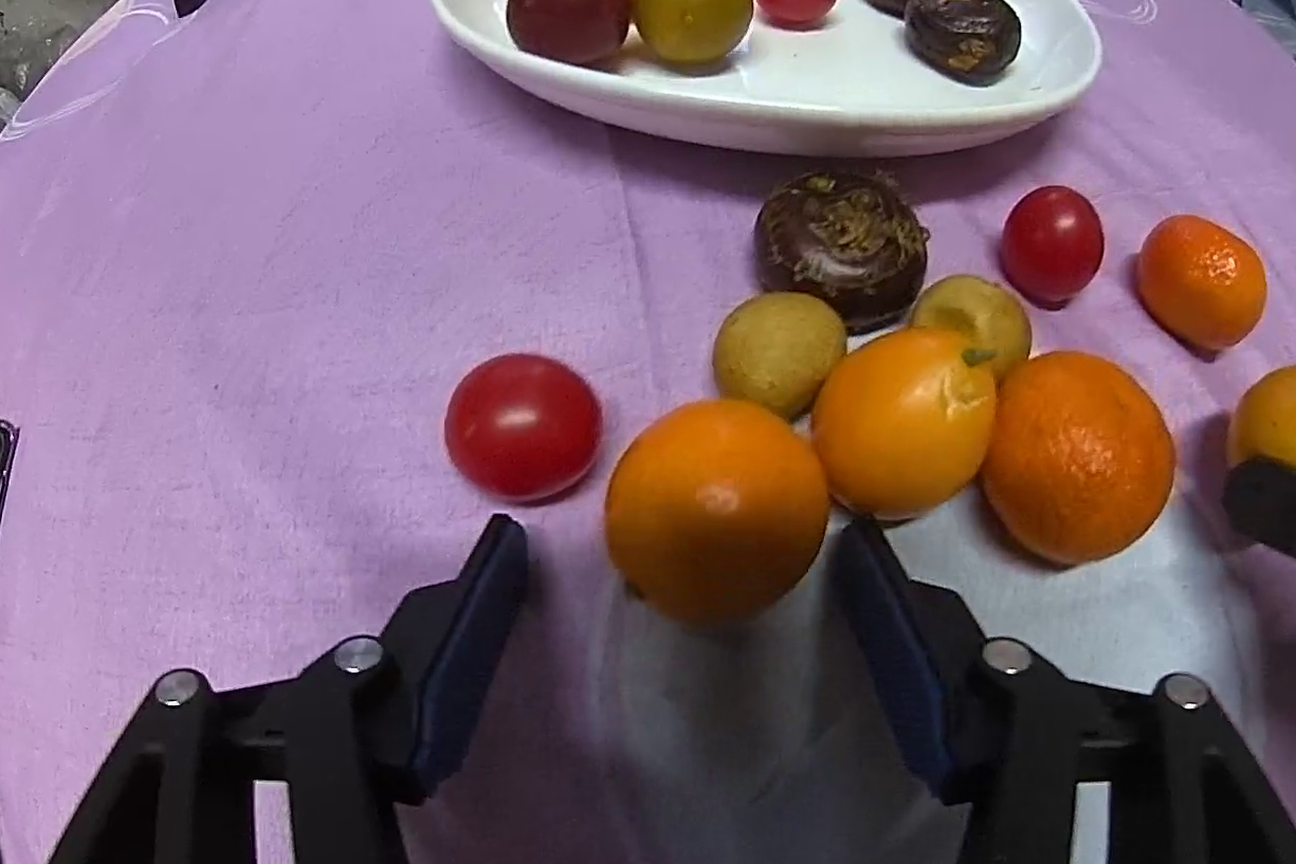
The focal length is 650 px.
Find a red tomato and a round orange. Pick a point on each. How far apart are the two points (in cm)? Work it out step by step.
Red tomato: pixel (522, 428), depth ≈ 11.2 cm
Round orange: pixel (716, 500), depth ≈ 9.5 cm
Difference in the image plane ≈ 3.5 cm
Depth difference = 11.2 - 9.5 = 1.7 cm
Total distance = sqrt(difference in the image plane^2 + depth difference^2) = sqrt(3.5^2 + 1.7^2) = 3.9 cm
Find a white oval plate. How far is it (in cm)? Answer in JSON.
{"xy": [845, 85], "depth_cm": 19.3}
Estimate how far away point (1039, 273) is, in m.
0.146
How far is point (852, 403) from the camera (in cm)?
10.9
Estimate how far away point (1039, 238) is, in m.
0.143
